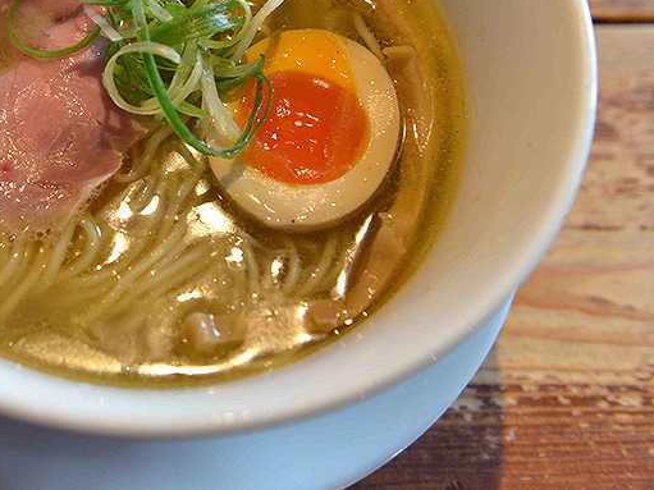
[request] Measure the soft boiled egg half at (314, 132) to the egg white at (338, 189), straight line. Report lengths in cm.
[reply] They're about 1.5 centimetres apart.
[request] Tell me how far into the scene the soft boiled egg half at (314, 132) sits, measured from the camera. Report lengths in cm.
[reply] Depth: 33.3 centimetres.
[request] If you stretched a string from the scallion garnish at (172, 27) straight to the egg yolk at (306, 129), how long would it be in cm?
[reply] approx 4.0 centimetres
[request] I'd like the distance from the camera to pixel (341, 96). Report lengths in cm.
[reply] About 33.6 centimetres.
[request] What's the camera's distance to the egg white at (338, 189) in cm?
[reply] The egg white at (338, 189) sits about 32.8 centimetres away.
